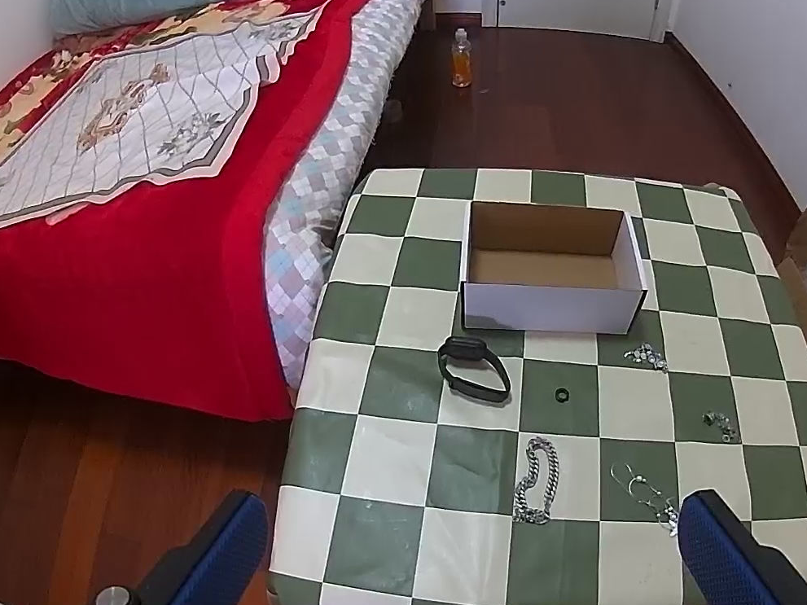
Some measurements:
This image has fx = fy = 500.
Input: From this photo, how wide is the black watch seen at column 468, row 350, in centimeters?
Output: 7.3 cm
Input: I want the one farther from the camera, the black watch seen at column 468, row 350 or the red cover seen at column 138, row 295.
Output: the red cover
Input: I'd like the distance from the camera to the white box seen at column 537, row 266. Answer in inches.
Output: 22.4 in
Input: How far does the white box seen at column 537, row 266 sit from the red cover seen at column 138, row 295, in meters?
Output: 0.524 m
